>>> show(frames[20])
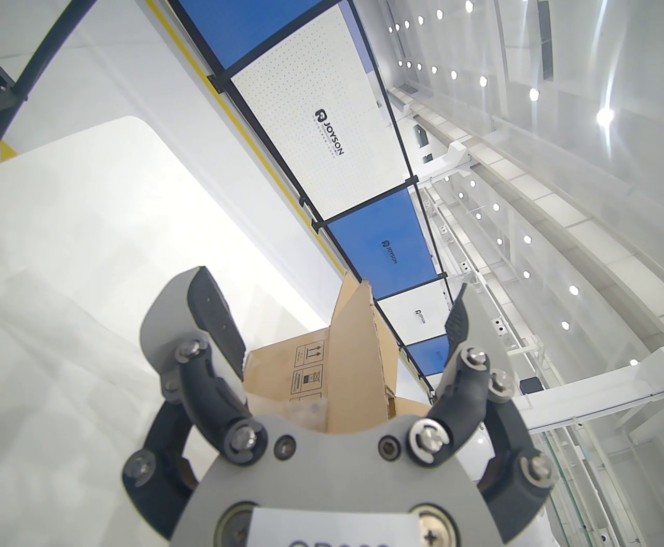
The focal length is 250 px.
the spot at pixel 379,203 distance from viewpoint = 2.57 m
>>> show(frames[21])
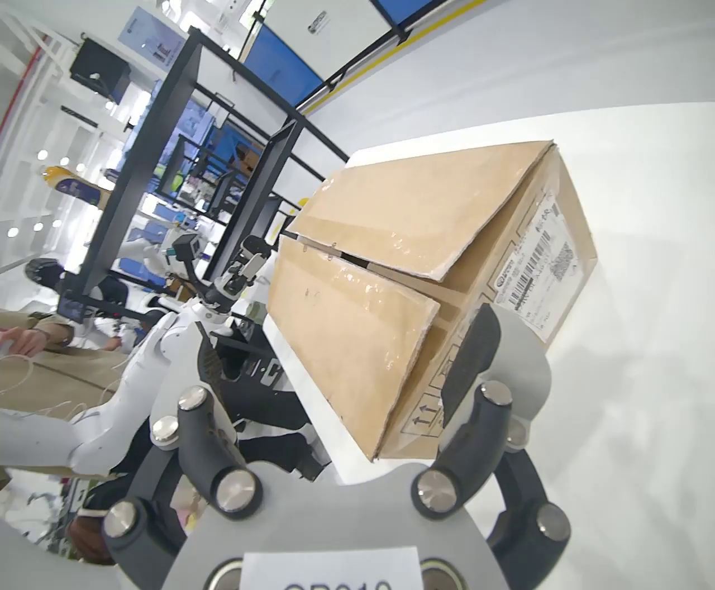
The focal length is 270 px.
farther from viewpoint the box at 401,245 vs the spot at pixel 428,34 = the spot at pixel 428,34
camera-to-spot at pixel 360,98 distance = 2.62 m
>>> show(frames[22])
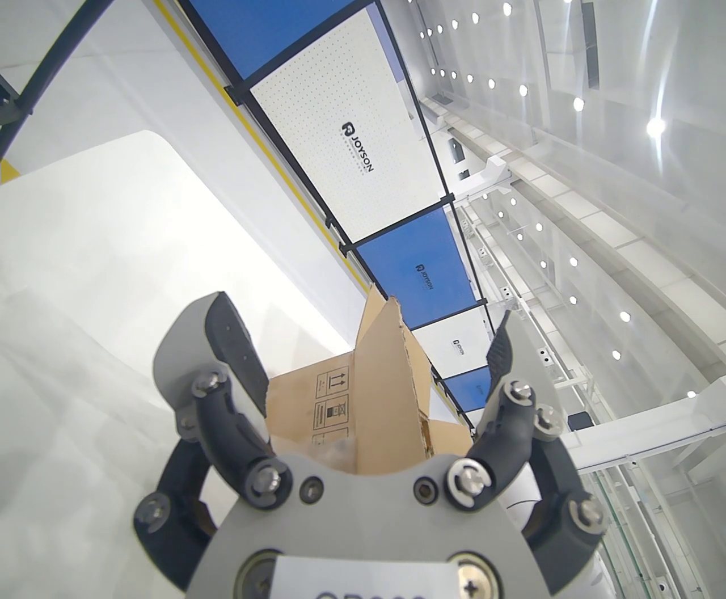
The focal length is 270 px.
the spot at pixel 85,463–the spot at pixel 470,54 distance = 9.27 m
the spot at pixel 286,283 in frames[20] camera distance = 0.61 m
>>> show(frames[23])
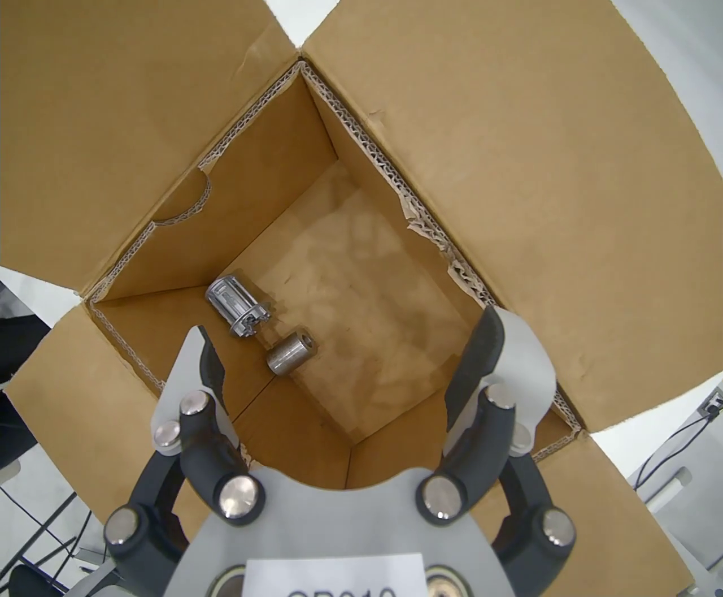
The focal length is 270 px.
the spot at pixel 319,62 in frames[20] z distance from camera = 1.78 m
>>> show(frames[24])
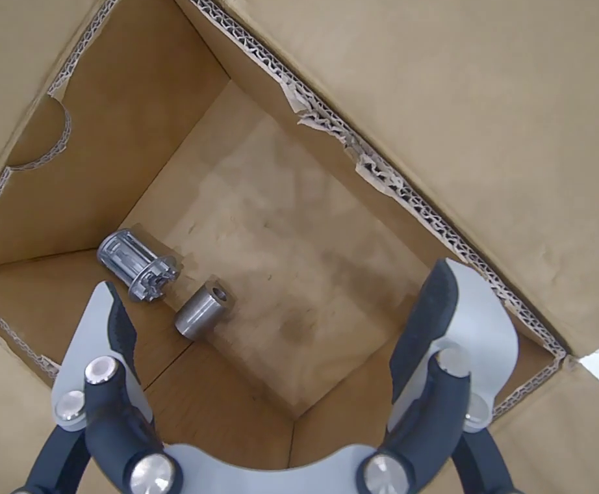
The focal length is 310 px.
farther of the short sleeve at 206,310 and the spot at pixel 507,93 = the short sleeve at 206,310
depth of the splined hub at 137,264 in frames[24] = 0.30 m
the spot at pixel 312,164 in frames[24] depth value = 0.31 m
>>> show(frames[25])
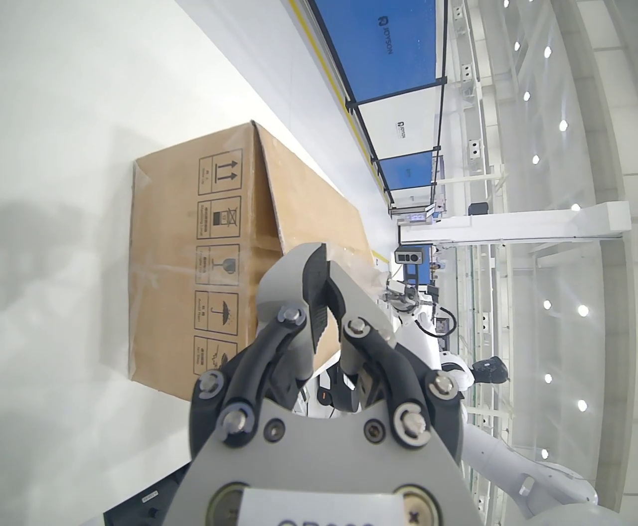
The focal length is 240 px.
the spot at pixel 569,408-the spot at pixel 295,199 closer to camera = the spot at pixel 295,199
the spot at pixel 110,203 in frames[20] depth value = 0.30 m
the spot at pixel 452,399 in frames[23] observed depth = 0.10 m
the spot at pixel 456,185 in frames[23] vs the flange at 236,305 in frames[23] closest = the spot at pixel 456,185 in frames[23]
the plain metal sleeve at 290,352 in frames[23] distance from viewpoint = 0.31 m
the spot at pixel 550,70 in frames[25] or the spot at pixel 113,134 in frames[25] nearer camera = the spot at pixel 113,134 in frames[25]
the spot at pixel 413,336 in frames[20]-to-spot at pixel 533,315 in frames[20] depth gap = 2.29 m
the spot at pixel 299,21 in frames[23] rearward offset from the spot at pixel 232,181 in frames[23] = 0.08 m
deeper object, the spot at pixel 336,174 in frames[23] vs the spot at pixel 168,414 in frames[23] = the spot at pixel 336,174 in frames[23]
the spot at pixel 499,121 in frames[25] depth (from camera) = 4.81 m
